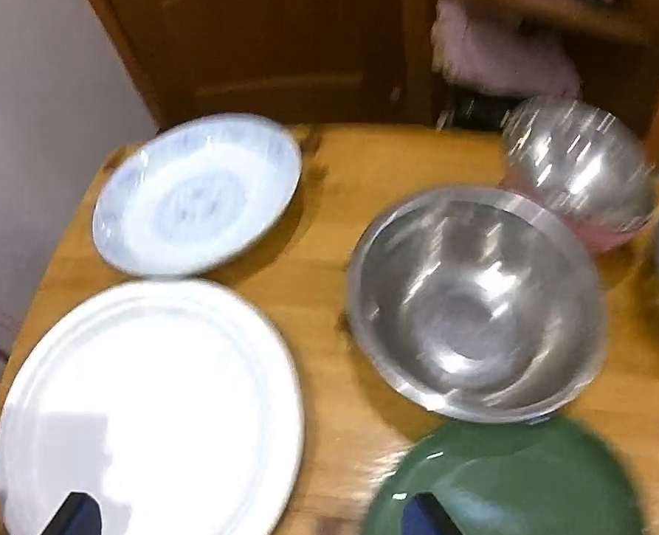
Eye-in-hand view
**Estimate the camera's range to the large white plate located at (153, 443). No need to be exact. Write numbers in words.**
twenty-six centimetres

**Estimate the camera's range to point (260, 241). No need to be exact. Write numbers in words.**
thirty-four centimetres

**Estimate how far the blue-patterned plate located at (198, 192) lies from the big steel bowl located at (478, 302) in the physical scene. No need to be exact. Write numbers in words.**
twenty-four centimetres

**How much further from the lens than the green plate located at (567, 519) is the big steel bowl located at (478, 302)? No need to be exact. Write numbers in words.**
eight centimetres

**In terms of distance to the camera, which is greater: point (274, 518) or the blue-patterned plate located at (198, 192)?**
the blue-patterned plate located at (198, 192)

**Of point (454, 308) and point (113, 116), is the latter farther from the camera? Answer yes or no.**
yes

